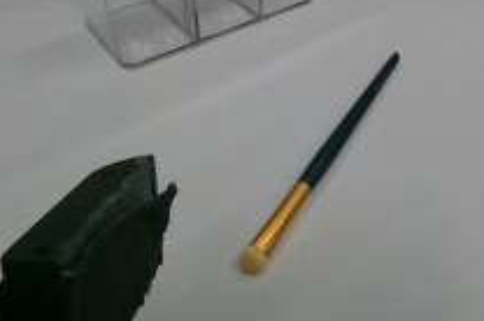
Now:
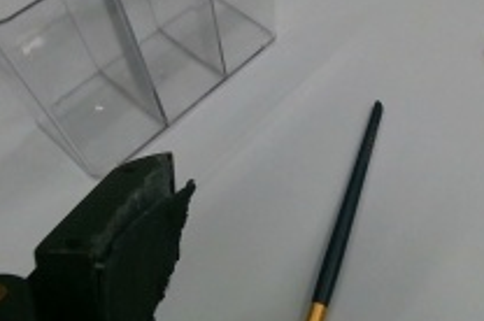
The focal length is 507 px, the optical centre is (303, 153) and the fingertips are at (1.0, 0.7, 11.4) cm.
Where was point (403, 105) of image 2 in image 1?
[419, 64]
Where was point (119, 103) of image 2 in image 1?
[162, 21]
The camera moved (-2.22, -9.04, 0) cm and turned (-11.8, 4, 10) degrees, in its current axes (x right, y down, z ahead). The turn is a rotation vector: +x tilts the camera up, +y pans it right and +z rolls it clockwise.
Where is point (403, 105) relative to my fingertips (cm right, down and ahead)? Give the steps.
Same point in image 1: (419, 64)
Lens distortion: small
With the camera's turn undone = (419, 64) rotated by (11.8, -4, -10) degrees = (361, -64)
Shift in y = -64 - 105 = -169 px
Pixels from centre = -64 - 153 = -217 px
Depth = (focal length * move down - pixels from centre * move ahead) / shift = (507 * (-9.04) - (-217) * 0) / (-169) = (-4583.28 - 0) / (-169) = -4583.28 / (-169) = 27.1 cm
Right of the camera = (x - centre x) * depth / focal length = (403 - 303) * 27.1 / 507 = 5.3 cm
Down from the camera = (y - centre y) * depth / focal length = (105 - 153) * 27.1 / 507 = -2.6 cm
Offset = (right, down, depth) - fingertips = (5.3, -2.6, 27.1) - (1.0, 0.7, 11.4) = (4.3, -3.3, 15.7) cm
Between the fingers? no
